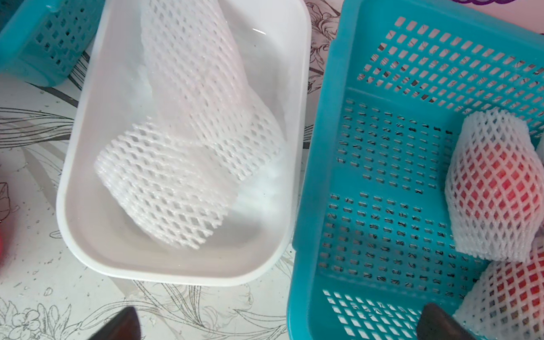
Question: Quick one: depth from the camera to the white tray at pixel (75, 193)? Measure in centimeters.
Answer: It's roughly 20.2 cm from the lens.

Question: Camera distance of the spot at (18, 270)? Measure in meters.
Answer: It's roughly 0.241 m from the lens.

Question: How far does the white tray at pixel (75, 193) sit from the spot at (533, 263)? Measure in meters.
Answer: roughly 0.377 m

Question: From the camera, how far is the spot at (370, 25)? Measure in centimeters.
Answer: That's 23.4 cm.

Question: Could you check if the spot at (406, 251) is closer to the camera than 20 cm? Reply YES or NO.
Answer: NO

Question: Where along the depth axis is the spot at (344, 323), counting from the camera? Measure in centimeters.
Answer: Around 20.6 cm.

